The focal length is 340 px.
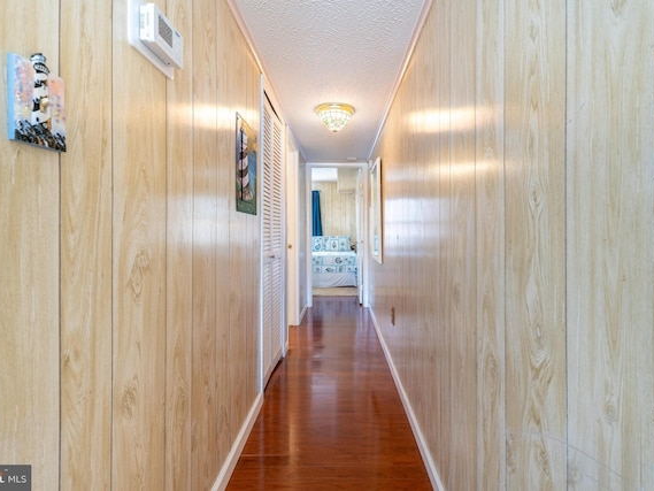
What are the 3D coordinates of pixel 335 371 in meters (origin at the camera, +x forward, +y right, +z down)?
(2.95, 0.07, 1.08)

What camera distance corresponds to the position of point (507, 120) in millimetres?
932

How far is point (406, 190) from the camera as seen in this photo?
237 centimetres

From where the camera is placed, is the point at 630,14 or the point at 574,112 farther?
the point at 574,112

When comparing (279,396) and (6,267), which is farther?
(279,396)

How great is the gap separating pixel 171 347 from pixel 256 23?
1.72 m

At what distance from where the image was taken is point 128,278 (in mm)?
869

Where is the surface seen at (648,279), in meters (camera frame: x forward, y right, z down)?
(0.53, 0.49, 0.05)

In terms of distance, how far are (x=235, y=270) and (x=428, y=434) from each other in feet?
4.22

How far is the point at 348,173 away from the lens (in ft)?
24.5

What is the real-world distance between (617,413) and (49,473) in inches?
39.8

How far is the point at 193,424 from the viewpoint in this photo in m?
1.27

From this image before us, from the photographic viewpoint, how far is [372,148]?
4.52 metres

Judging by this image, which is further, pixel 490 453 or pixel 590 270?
pixel 490 453

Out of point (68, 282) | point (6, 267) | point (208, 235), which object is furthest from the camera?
point (208, 235)

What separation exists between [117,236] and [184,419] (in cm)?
72

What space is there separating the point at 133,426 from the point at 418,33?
213 centimetres

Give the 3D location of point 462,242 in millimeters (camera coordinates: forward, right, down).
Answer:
(1267, 493, -13)

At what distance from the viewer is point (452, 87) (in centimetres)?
136

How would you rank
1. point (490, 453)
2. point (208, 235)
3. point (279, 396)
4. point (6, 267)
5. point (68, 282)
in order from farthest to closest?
1. point (279, 396)
2. point (208, 235)
3. point (490, 453)
4. point (68, 282)
5. point (6, 267)

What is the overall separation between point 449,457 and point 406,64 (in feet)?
7.09

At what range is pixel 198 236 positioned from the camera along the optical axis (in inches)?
51.7

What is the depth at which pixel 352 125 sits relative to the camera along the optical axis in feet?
11.9
